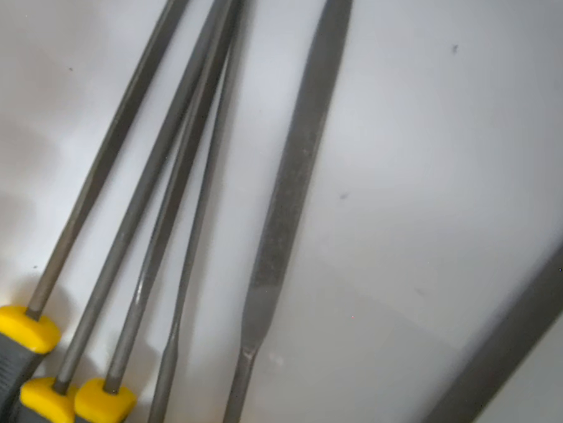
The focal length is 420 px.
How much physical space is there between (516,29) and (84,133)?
0.102m

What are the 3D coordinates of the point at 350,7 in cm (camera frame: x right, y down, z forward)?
(1.4, -4.3, 10.7)

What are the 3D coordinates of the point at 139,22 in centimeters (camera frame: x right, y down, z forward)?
(-3.6, -4.4, 10.5)

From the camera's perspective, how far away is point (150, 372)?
0.101 m

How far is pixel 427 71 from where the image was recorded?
4.20 inches

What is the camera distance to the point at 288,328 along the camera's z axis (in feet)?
0.339

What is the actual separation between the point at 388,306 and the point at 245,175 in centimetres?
4.5

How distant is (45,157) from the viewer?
0.100m

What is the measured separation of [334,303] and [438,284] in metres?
0.023

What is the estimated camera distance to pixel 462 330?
0.339 feet

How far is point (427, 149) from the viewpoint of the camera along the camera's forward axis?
0.106m

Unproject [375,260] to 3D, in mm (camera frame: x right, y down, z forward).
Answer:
(21, 11, 104)

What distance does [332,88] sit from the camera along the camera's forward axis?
0.349 feet

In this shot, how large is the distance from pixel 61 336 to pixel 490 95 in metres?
0.117

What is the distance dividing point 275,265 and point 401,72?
5.0cm

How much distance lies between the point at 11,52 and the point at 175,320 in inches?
2.80

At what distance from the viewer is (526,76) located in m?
0.107

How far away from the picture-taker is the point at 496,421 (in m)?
0.103
